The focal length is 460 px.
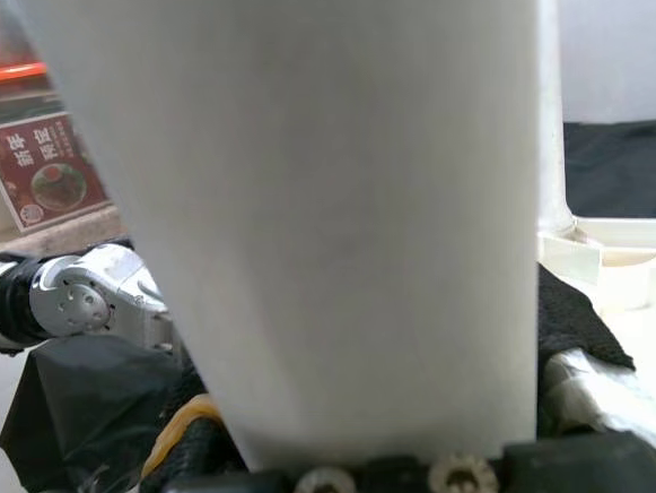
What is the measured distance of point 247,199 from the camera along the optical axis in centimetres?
4.9

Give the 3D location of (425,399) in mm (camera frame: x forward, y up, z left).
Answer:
(62, -21, -13)

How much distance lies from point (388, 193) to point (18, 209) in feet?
2.391

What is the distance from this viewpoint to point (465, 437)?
2.61 inches

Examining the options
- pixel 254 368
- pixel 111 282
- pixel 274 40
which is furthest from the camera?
pixel 111 282

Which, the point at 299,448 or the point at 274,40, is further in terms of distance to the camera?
the point at 299,448

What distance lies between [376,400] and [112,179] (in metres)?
0.044

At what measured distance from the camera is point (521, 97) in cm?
4.9

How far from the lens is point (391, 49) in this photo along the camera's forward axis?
0.042m

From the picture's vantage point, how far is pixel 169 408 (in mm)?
77

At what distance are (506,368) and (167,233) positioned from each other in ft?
0.162

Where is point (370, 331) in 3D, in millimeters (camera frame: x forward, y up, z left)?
(56, -10, -5)

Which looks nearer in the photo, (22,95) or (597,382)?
(597,382)

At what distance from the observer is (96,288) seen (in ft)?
0.983

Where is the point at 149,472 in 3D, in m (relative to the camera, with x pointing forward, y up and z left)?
(0.069, -0.034, 0.027)

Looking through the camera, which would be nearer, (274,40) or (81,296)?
(274,40)

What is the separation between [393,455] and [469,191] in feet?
0.130

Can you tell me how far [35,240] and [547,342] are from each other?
2.402ft

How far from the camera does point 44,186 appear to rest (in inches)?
25.31

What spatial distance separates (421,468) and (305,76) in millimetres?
49

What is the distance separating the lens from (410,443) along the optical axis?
6.5 centimetres

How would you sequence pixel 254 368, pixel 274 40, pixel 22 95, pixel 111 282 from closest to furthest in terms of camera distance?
1. pixel 274 40
2. pixel 254 368
3. pixel 111 282
4. pixel 22 95

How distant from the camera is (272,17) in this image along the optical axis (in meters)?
0.041
